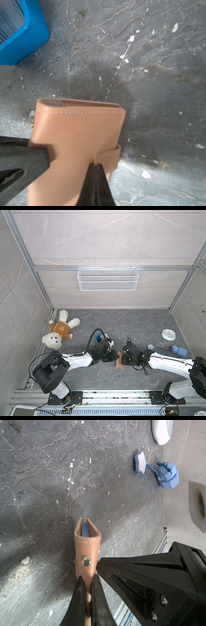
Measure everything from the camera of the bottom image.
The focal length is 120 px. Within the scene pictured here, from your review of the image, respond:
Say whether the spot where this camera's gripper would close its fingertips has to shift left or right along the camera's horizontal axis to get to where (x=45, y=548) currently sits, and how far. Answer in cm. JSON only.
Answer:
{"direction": "left", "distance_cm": 5.1}

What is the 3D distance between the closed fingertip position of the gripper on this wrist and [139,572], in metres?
0.05

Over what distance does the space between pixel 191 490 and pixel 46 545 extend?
5.46 inches

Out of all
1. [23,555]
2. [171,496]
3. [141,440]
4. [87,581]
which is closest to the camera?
[87,581]

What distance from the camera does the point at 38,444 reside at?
10.5 cm

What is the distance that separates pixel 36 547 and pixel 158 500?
475 millimetres

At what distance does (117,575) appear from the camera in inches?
4.77

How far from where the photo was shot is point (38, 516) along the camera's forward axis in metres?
0.11

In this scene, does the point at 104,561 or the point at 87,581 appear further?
the point at 104,561

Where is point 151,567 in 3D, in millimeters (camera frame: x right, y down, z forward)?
(44, 37, 114)

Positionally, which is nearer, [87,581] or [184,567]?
[87,581]

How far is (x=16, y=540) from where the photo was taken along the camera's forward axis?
0.10 m

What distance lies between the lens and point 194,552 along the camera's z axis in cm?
13.8

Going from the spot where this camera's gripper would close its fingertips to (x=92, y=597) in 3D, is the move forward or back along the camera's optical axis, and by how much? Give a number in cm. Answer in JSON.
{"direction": "back", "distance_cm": 1.8}

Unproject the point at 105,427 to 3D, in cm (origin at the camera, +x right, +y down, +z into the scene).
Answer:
(0.4, -14.7, 18.5)

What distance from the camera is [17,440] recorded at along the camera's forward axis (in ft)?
0.30

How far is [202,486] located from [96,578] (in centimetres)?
9.0

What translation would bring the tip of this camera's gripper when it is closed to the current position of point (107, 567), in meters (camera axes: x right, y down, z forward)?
(0.017, -0.003, 0.029)

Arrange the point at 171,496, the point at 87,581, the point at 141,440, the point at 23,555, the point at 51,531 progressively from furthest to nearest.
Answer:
the point at 171,496, the point at 141,440, the point at 51,531, the point at 23,555, the point at 87,581

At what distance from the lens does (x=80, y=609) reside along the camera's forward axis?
6.8 cm

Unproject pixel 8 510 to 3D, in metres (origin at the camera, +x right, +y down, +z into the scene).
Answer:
(-0.082, -0.010, 0.090)

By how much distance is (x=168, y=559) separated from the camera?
121 mm

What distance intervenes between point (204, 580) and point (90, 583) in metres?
0.09

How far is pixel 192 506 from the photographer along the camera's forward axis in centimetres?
9.8

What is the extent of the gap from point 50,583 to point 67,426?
0.569 ft

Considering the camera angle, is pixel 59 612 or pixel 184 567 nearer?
pixel 184 567

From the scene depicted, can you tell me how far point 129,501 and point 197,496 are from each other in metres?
0.19
